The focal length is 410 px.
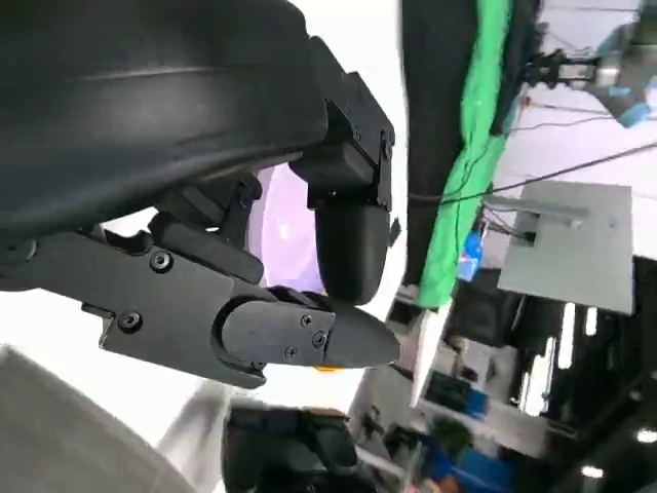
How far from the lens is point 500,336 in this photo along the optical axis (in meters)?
2.035

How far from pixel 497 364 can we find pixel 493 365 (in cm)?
4.8

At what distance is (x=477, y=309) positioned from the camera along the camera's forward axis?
196.7 centimetres

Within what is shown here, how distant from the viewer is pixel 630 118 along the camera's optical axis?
1.045 metres

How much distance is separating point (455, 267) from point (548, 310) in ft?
4.246

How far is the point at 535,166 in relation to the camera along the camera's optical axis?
5.951ft

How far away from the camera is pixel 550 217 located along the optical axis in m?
1.279

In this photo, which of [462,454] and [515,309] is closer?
[515,309]

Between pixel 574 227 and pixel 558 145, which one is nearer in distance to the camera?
pixel 574 227

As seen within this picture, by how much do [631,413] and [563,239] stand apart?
3236 mm

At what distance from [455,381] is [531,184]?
3.744 m

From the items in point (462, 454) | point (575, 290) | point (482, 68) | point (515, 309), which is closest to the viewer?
point (482, 68)

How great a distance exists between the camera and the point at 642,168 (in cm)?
167.1

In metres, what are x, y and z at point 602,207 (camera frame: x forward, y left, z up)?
(1.265, -0.848, 0.127)

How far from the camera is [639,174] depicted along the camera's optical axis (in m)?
1.688

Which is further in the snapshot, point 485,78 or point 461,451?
point 461,451

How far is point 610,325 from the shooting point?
4.132m

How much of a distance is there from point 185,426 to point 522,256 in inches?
45.47

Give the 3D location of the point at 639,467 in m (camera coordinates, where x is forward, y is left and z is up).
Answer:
(3.273, -2.497, -1.806)

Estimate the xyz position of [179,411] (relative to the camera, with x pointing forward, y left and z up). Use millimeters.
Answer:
(271, 104, -111)

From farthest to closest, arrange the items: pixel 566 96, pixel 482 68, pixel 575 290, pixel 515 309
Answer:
pixel 515 309 > pixel 566 96 > pixel 575 290 > pixel 482 68

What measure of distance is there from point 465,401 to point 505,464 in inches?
28.14

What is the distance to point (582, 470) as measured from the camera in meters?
3.665
